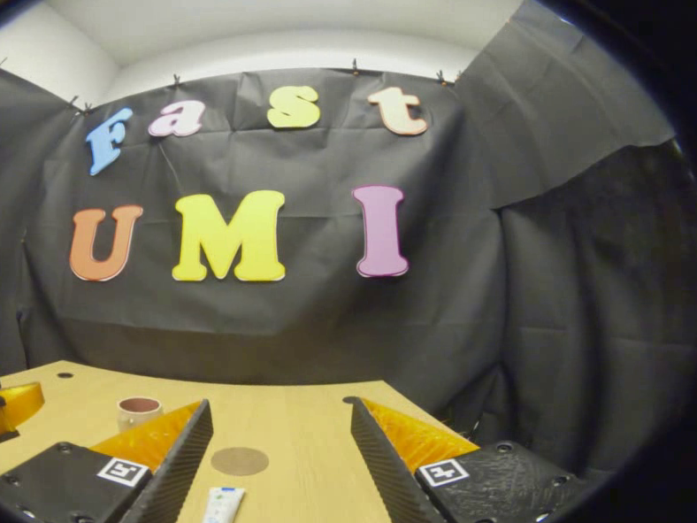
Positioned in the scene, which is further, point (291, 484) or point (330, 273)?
point (330, 273)

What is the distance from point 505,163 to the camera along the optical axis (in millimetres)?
842

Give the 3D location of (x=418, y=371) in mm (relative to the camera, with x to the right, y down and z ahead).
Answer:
(228, 366, 785)

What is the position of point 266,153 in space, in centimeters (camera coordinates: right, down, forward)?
(-26.9, -43.8, 90.8)

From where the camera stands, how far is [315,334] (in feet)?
2.58

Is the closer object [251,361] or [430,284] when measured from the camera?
[251,361]

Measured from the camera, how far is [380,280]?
81.7 cm

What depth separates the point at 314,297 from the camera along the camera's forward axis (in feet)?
2.60

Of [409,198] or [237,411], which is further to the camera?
[409,198]

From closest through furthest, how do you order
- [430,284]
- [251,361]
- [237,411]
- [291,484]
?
1. [291,484]
2. [237,411]
3. [251,361]
4. [430,284]

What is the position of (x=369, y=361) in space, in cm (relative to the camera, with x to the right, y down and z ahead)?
(7.3, 33.4, 80.3)

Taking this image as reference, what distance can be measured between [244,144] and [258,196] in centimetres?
26.7

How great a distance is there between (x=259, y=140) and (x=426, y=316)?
88.2 centimetres

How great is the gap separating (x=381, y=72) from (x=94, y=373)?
71.00 inches

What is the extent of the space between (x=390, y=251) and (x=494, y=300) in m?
0.39

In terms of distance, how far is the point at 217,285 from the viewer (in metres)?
0.78

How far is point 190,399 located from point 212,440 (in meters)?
0.23

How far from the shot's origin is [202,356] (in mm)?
721

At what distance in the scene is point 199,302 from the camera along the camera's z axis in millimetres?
757

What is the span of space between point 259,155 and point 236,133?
0.16 meters

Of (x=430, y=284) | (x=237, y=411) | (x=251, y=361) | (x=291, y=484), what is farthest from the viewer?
(x=430, y=284)

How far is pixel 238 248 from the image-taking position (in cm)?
82.1

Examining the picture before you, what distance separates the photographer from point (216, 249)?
0.81m
